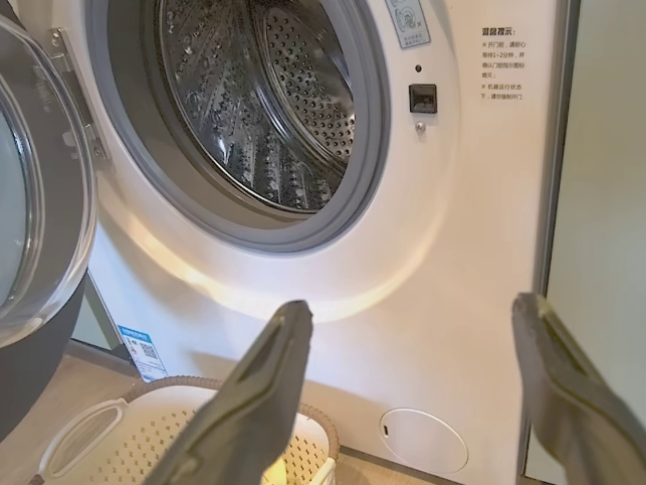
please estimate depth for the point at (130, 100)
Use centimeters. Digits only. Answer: 54.8
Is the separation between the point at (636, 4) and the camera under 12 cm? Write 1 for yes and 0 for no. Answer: 0
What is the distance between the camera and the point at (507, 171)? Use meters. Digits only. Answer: 0.348
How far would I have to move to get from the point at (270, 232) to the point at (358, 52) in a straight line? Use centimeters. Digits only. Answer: 22.6
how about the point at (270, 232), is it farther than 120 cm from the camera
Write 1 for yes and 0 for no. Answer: 0
